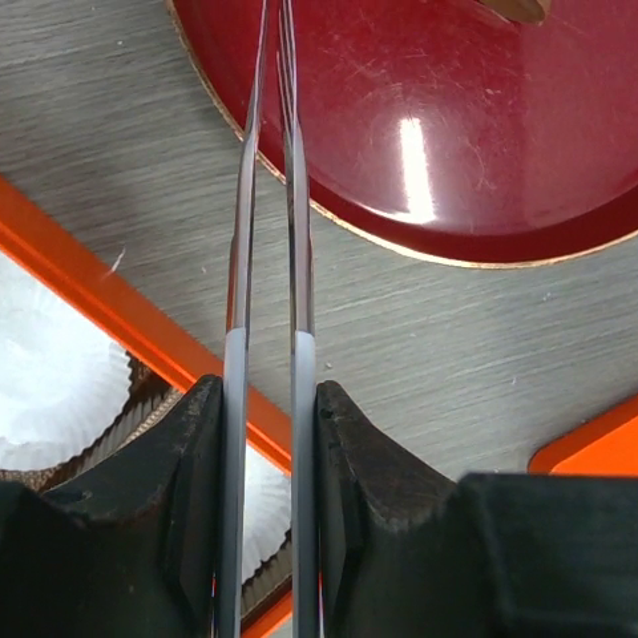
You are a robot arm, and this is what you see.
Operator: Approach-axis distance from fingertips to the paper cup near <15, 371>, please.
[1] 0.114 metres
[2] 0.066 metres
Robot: 2
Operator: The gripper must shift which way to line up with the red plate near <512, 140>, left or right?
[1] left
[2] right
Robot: 2
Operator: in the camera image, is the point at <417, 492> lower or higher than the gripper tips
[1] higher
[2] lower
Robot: 2
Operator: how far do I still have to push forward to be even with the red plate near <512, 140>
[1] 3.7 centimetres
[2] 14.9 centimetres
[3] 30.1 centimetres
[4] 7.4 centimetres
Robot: 2
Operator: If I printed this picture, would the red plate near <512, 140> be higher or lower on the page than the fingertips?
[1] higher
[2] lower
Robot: 1
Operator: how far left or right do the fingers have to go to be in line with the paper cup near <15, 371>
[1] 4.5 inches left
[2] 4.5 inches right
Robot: 1
